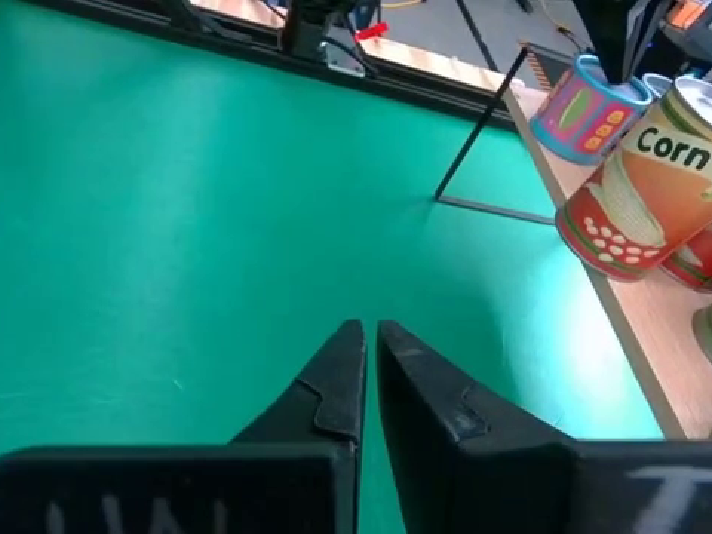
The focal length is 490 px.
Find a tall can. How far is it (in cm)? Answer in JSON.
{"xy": [697, 156], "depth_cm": 23.1}
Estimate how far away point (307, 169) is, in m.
0.494
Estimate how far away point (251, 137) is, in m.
0.503
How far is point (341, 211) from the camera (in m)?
0.471
